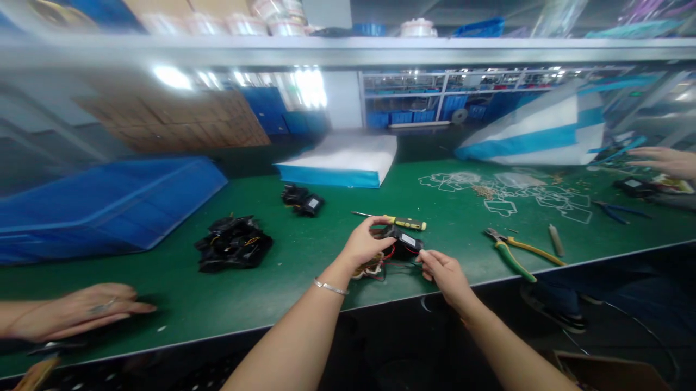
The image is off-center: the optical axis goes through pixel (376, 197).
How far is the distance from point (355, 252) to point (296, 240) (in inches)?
8.42

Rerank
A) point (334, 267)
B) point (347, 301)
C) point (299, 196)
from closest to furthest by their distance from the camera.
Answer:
point (334, 267) < point (347, 301) < point (299, 196)

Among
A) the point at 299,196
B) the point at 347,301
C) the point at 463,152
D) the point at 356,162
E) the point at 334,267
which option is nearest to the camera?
the point at 334,267

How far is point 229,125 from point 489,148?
8.056 feet

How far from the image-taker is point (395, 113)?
386.3cm

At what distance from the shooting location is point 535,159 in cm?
66.5

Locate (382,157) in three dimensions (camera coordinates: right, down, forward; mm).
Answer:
(22, -200, 652)

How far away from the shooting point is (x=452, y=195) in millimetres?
580

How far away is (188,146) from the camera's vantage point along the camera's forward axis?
185.1 cm

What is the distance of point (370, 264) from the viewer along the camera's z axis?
352 millimetres

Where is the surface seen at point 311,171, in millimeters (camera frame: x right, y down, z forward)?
(-234, -124, 620)

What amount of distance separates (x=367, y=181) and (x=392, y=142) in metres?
0.39

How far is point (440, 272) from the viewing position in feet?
0.93

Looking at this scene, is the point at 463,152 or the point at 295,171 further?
the point at 463,152

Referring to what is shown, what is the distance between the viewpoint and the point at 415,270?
0.35m

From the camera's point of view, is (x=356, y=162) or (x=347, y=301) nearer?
(x=347, y=301)

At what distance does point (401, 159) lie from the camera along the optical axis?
172.06 inches

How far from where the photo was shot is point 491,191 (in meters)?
0.59

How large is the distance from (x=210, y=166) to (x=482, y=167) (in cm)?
106.2

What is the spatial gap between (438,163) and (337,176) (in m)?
0.50

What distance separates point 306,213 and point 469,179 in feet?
1.98

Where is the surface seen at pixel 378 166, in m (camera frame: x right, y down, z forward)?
(0.007, -0.141, 0.592)
